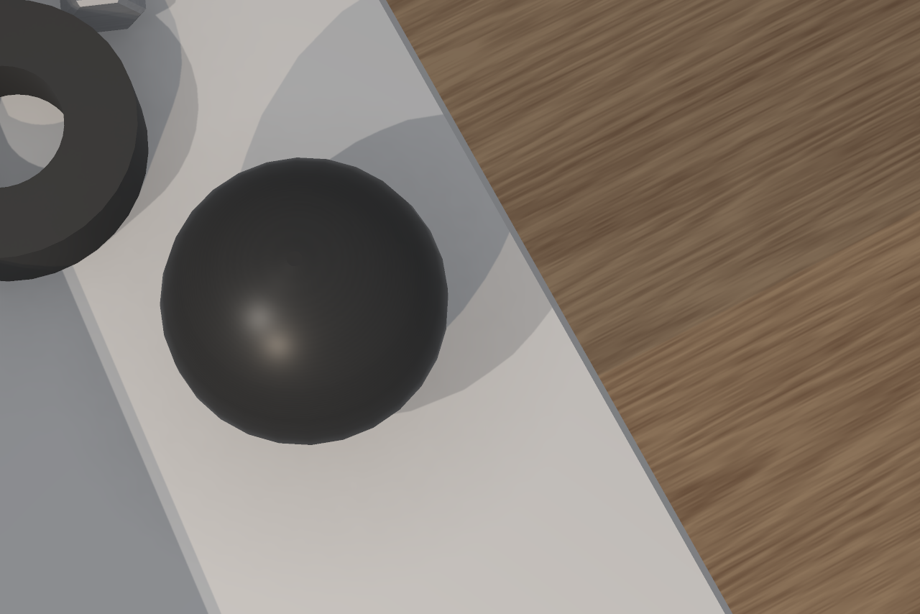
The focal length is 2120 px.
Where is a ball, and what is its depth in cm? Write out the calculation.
Location: (304, 301)
Edge pixels: (171, 354), (437, 247)
Apparent size = sqrt((437 - 171)**2 + (354 - 247)**2) = 287 px
Real size ~ 6.5 cm
Depth = focal length * real size / apparent size = 2120 * 6.5 / 287 = 48.0 cm
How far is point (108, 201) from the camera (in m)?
0.516
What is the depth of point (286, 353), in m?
0.462
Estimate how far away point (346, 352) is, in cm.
46.4
